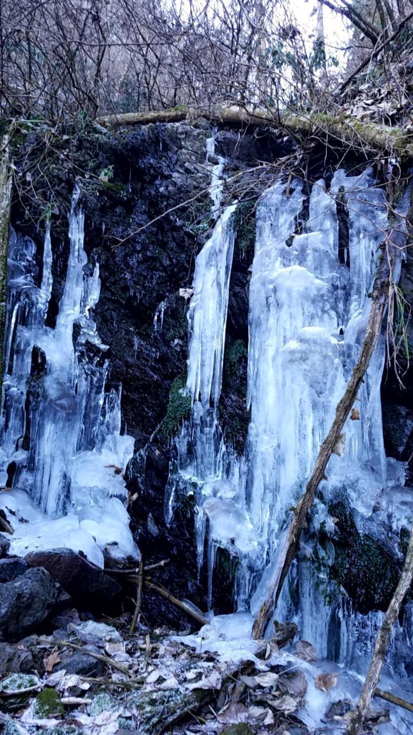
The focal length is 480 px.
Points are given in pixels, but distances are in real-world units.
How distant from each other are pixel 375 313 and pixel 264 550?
1.94m

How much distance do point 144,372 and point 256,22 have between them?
3.95m

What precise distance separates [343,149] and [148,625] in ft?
14.0

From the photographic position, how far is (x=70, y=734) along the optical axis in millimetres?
1832

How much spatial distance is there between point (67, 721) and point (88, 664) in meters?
0.37

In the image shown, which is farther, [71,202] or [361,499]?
[71,202]

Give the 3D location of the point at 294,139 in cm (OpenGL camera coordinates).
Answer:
(82, 213, -446)

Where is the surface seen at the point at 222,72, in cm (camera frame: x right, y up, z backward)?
(18, 318, -515)

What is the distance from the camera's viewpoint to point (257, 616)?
10.1 ft

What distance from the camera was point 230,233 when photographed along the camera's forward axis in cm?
435

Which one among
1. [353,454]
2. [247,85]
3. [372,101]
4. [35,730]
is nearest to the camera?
[35,730]

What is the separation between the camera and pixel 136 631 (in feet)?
11.4

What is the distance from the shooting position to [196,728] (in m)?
2.02

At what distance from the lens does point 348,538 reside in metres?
3.52

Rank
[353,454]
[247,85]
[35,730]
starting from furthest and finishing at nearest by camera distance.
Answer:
[247,85]
[353,454]
[35,730]

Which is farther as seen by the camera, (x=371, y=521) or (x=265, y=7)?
(x=265, y=7)

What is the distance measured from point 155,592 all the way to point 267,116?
4445 millimetres

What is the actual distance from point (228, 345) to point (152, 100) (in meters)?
3.58

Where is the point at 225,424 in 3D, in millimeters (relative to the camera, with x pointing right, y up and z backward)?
(167, -495, -4141)

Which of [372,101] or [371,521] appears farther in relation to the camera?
[372,101]

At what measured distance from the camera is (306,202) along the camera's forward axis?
4266 millimetres

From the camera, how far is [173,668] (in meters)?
2.43

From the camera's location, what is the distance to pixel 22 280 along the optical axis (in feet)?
15.1
